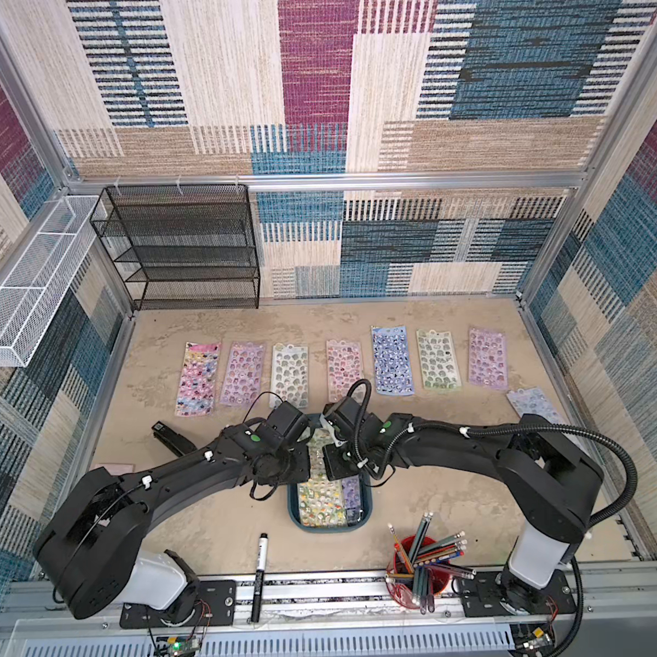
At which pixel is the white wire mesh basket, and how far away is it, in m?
(12, 326), 0.721 m
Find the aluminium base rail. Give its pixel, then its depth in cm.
(332, 617), 74.0 cm
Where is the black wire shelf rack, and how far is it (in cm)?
(173, 246), 111.8 cm
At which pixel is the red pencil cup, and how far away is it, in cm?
(416, 572), 71.6 cm
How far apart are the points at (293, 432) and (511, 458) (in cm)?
34.0
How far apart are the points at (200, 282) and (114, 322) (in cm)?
27.5
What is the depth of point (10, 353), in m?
0.64
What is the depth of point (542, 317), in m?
1.20
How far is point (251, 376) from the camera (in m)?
1.06
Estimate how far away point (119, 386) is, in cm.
105.8
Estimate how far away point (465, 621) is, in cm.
73.8
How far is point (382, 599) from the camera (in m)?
0.76
